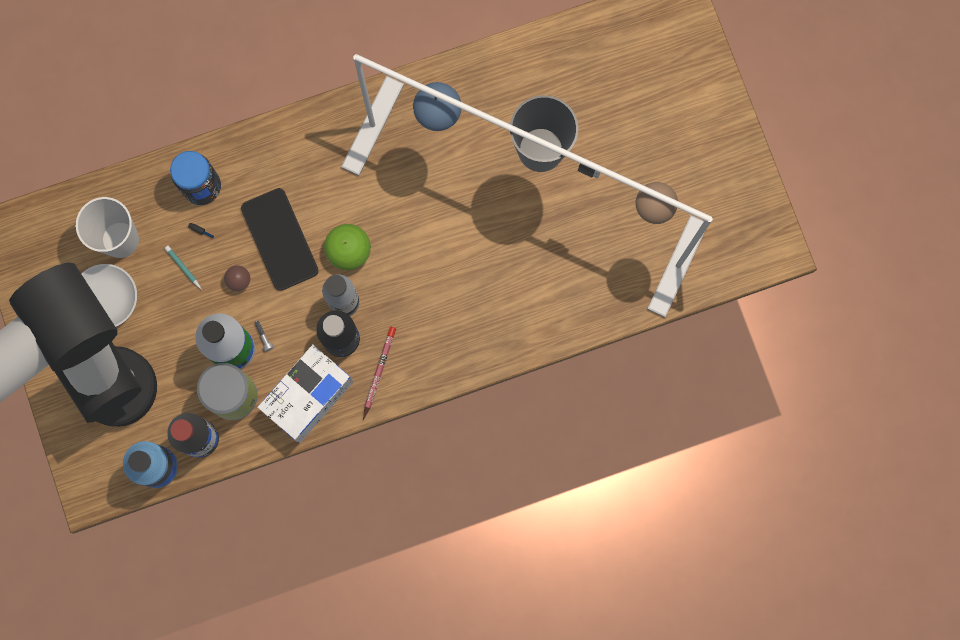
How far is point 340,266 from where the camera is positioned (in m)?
2.464

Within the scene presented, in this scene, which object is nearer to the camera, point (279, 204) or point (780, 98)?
point (279, 204)

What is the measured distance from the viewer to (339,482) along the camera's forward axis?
337.1 cm

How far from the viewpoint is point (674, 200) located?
2.163m

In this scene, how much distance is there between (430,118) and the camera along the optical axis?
2222mm

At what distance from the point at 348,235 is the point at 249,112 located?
1.123 m

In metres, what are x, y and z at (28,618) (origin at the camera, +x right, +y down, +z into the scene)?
(-0.916, 0.605, 3.330)

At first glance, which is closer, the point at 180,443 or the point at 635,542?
the point at 180,443

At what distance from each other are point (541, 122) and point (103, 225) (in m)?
0.703

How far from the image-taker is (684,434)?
133.34 inches

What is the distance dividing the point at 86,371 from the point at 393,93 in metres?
0.693

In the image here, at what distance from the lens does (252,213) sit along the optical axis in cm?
251.2

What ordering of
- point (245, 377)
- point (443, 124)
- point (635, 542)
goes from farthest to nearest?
1. point (635, 542)
2. point (245, 377)
3. point (443, 124)

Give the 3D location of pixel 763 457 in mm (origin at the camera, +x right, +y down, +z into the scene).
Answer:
(584, 283, 3380)

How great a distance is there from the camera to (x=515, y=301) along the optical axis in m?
2.500

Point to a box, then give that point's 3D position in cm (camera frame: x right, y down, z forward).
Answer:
(306, 394), at (-25.4, 10.9, 240.8)

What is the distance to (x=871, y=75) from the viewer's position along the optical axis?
137.85 inches

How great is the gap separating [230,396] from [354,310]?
239mm
